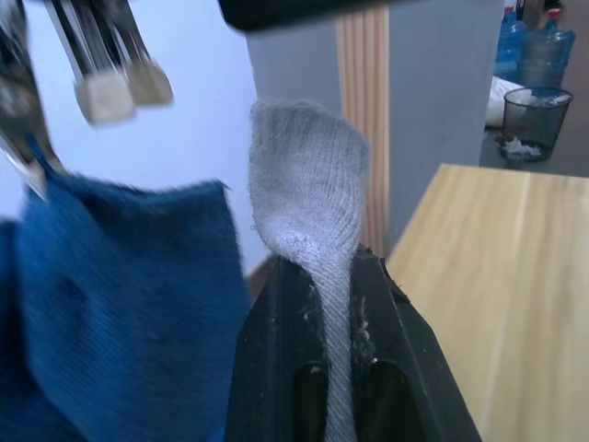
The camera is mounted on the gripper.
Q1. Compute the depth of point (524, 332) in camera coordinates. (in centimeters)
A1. 24.2 cm

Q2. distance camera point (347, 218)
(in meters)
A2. 0.084 m

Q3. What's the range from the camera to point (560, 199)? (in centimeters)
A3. 35.0 cm

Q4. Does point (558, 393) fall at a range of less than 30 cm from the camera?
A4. Yes

